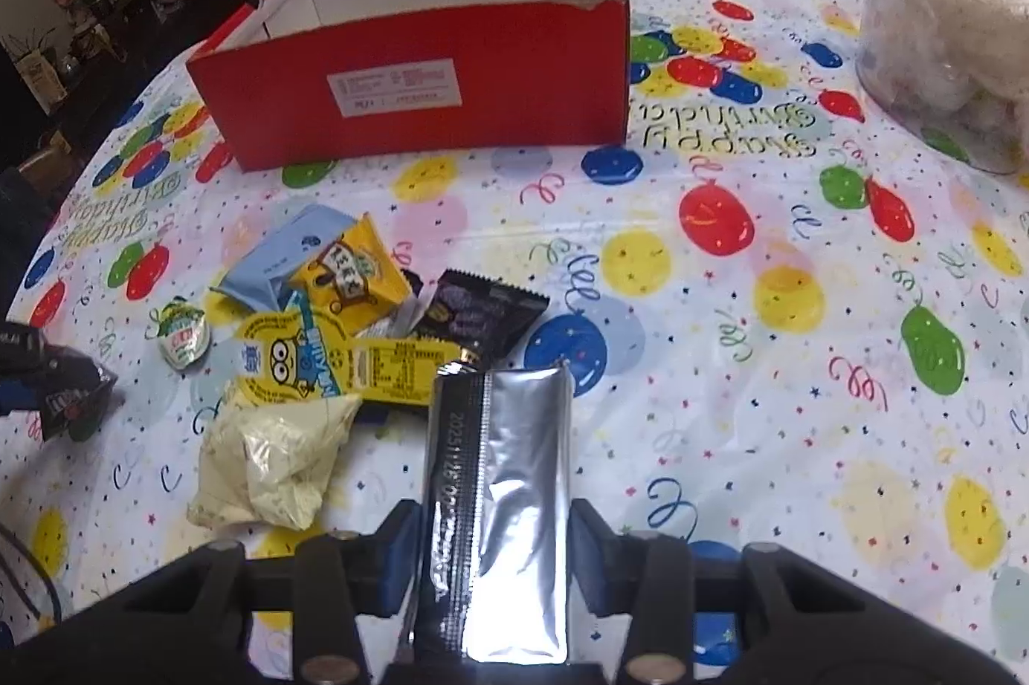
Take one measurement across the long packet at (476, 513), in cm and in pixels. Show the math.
Physical size ≈ 3.4 cm
Opposite edges: (425, 512), (567, 515)
Size in pixels = √((567 − 425)² + (515 − 512)²) = 142 px
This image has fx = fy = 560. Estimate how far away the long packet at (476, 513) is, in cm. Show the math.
Distance = focal length × physical size ÷ size in pixels = 560 × 3.4 ÷ 142 = 13.4 cm
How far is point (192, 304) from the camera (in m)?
0.30
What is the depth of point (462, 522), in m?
0.13
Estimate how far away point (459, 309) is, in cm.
24.9
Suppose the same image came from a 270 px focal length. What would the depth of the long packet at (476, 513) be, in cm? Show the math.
Distance = focal length × physical size ÷ size in pixels = 270 × 3.4 ÷ 142 = 6.5 cm
